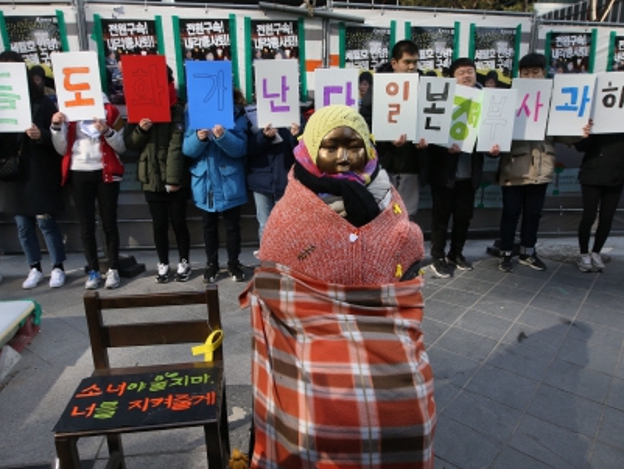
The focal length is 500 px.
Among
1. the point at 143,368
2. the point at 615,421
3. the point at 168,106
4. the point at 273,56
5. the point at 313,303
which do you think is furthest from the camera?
the point at 273,56

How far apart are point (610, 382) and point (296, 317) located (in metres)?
2.77

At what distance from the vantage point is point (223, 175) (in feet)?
16.2

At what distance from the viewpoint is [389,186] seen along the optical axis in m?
2.21

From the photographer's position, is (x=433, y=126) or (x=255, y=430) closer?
(x=255, y=430)

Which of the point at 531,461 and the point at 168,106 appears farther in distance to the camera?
the point at 168,106

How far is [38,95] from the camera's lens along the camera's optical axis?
489 centimetres

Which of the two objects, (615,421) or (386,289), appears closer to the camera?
(386,289)

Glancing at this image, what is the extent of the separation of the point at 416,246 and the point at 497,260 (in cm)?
433

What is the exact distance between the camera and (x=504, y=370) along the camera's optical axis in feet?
11.8

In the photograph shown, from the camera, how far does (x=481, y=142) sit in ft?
16.9

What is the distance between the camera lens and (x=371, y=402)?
1714 mm

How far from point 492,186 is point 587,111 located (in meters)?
1.62

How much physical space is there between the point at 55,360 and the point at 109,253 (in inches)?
63.9

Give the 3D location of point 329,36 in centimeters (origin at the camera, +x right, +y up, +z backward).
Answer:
(19, 221, -573)

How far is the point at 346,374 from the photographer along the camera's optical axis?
1.74m

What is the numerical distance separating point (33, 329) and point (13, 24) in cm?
331

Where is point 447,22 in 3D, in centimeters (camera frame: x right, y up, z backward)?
(157, 244, -596)

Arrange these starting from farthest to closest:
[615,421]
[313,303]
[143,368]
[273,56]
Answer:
[273,56] > [615,421] > [143,368] > [313,303]

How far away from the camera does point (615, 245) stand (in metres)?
6.61

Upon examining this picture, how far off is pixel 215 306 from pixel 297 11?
423cm

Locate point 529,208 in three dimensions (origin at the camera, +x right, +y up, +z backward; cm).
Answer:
(244, 29, -562)

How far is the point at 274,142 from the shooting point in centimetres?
493
